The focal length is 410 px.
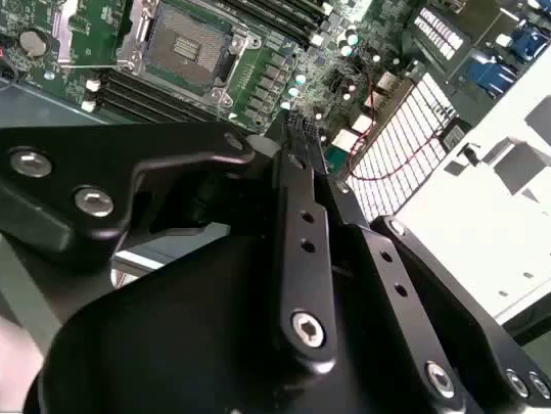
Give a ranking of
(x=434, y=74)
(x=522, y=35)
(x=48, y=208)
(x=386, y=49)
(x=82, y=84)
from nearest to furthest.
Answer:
1. (x=48, y=208)
2. (x=522, y=35)
3. (x=434, y=74)
4. (x=386, y=49)
5. (x=82, y=84)

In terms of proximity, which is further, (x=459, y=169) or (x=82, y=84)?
(x=82, y=84)

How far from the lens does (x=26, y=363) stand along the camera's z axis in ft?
1.25

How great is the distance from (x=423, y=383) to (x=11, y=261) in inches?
3.03

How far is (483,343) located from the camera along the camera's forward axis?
0.10 metres

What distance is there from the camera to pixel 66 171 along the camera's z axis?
76 millimetres

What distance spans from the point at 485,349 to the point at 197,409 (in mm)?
73

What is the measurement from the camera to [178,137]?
10.5 centimetres

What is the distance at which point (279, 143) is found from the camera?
0.496 feet

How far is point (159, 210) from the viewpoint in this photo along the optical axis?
104 mm

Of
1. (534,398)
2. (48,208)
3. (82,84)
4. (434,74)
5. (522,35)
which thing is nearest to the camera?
(48,208)

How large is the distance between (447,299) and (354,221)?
0.107ft

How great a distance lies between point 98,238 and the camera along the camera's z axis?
0.227ft

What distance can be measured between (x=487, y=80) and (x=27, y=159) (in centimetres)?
21.6

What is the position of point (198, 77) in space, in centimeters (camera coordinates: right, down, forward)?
(-6.4, -10.7, 33.4)

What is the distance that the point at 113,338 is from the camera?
2.32 inches

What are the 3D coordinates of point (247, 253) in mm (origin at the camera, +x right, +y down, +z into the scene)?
(-6, 10, 91)

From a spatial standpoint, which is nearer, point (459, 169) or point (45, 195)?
point (45, 195)

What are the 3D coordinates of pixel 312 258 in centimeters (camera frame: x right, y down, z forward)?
(0.8, 1.1, 8.7)

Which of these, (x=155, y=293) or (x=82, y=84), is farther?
(x=82, y=84)

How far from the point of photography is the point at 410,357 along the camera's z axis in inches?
3.01

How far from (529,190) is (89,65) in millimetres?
420

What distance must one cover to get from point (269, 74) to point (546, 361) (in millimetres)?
2071
